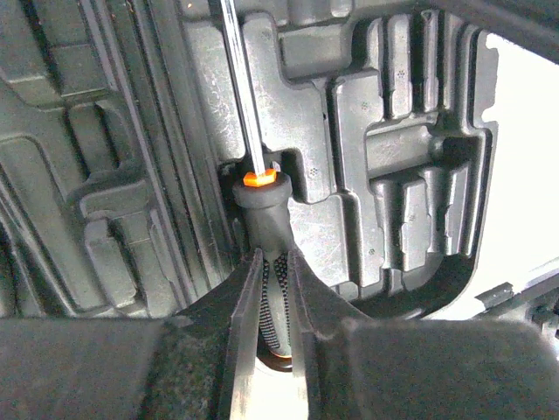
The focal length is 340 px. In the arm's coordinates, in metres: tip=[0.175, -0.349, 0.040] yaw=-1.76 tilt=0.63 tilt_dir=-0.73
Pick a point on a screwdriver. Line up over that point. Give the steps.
Screwdriver: pixel (263, 194)
Spot straight below the gripper: (272, 257)
Gap right in the picture ≈ -0.005 m
Gap up in the picture ≈ 0.030 m
Picture right, in the arm's axes = (cos(yaw), sin(yaw)) = (cos(-1.76), sin(-1.76)) = (-0.188, -0.982)
Picture up, in the arm's axes = (-sin(yaw), cos(yaw)) = (0.982, -0.188)
Move = gap right × picture right + gap up × picture up = -0.005 × (-0.188, -0.982) + 0.030 × (0.982, -0.188) = (0.030, -0.001) m
Goal = tip + move = (0.175, -0.349) + (0.030, -0.001) = (0.205, -0.350) m
Length of the move = √(0.030² + (-0.001)²) = 0.030 m
Lined up already (within 0.02 m)? 0.030 ≥ 0.02, so no
